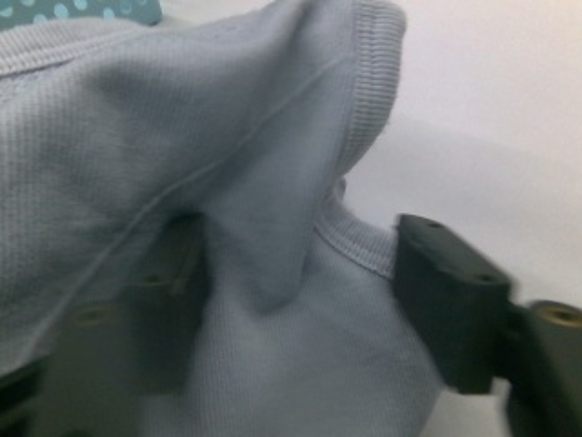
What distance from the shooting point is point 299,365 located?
9.8 centimetres

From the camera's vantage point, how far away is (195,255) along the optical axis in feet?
0.27

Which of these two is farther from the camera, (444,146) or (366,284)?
(444,146)

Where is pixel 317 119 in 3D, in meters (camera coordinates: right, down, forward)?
(0.006, -0.024, 0.094)

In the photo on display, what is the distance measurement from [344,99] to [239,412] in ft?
0.25

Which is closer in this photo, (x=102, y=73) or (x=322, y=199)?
(x=102, y=73)

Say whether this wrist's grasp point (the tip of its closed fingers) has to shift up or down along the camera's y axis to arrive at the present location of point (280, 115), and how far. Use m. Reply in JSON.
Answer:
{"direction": "up", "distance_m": 0.031}

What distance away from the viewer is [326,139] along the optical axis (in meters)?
0.09

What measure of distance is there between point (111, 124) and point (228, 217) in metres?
0.04

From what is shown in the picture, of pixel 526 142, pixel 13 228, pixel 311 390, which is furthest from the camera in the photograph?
pixel 526 142

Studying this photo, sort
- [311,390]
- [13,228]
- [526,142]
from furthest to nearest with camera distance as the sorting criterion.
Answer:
[526,142]
[311,390]
[13,228]

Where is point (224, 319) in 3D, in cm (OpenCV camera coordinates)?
(-1.6, 2.5, 9.6)

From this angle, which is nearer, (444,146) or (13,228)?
(13,228)

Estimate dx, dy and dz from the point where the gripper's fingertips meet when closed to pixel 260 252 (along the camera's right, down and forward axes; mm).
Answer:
(-9, 2, -10)

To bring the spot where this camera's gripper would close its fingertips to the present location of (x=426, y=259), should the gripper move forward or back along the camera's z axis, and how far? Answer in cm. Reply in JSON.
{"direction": "back", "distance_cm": 2.7}

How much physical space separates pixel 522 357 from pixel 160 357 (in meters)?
0.06

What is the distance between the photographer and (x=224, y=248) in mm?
103

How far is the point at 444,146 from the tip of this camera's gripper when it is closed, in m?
0.10

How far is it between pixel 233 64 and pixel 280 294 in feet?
0.19

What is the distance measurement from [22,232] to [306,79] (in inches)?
2.74

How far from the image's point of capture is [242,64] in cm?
8.4

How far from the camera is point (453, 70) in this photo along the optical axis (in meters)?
0.22

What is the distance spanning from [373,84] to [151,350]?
0.07 meters

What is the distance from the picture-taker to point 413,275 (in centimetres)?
9.1

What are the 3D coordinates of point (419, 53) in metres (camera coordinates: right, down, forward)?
(0.073, -0.095, 0.232)

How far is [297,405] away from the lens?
9.4 cm

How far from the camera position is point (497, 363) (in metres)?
0.07
